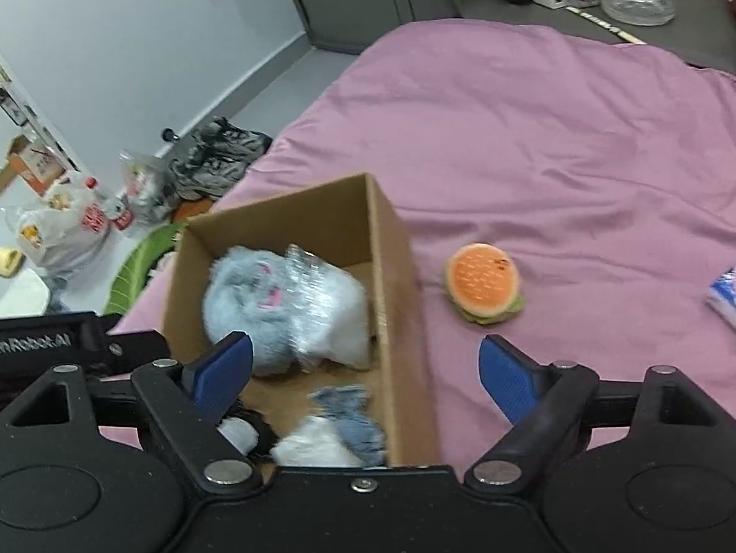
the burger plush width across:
50 mm
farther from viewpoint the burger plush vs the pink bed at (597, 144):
the pink bed
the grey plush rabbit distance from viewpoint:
288 mm
